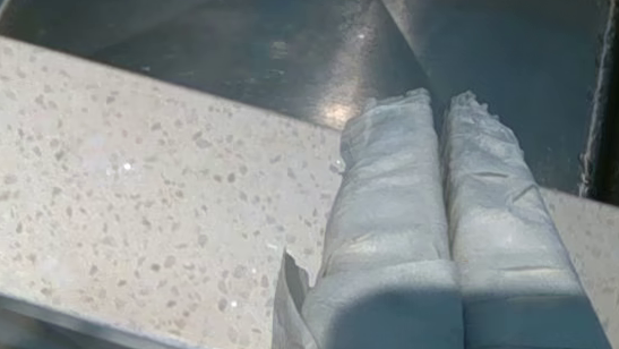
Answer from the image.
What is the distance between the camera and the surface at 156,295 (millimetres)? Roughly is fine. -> 276
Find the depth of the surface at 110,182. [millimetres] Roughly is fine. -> 296
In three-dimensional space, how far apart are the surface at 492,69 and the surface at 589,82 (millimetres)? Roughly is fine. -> 78
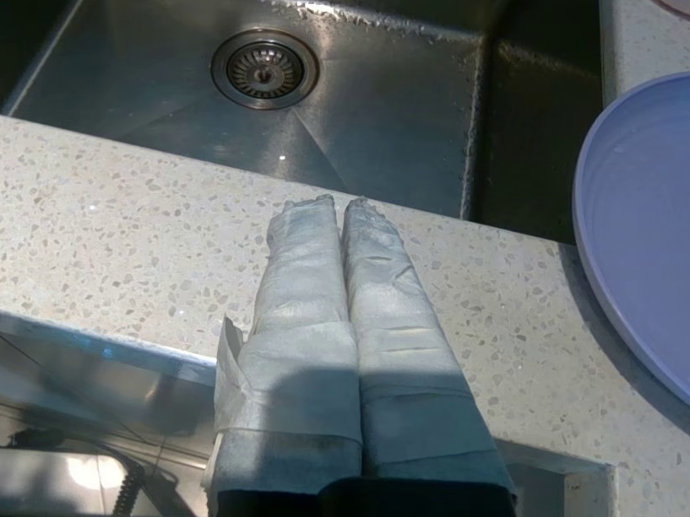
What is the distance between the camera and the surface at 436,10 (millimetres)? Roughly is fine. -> 631
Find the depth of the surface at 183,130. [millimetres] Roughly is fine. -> 565
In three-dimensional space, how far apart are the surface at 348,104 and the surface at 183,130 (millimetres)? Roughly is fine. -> 183
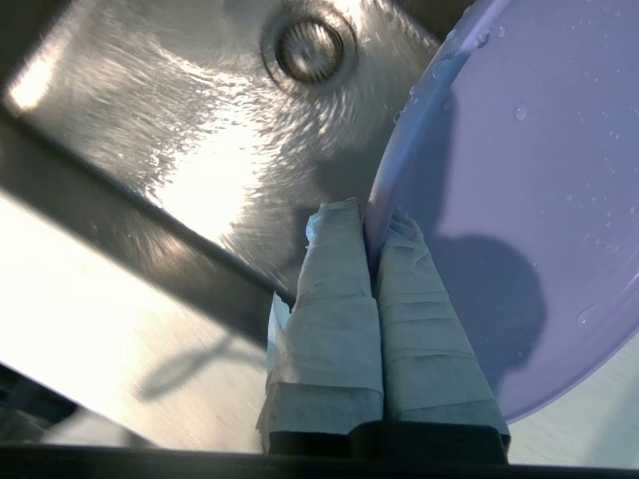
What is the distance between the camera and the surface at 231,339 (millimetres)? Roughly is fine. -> 325
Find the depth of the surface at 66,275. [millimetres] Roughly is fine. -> 304
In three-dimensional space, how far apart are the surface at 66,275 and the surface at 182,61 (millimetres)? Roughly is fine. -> 335
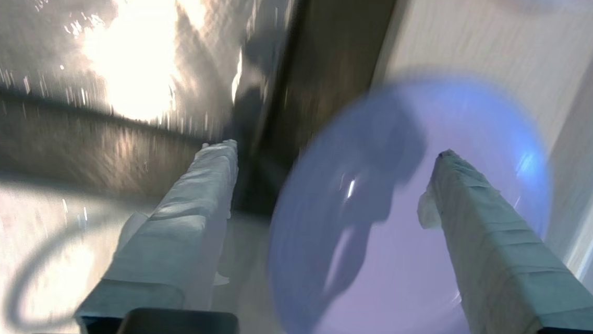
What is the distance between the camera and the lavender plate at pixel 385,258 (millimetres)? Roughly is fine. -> 232
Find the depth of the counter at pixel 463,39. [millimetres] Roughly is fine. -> 229
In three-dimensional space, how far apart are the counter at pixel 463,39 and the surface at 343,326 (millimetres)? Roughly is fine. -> 215
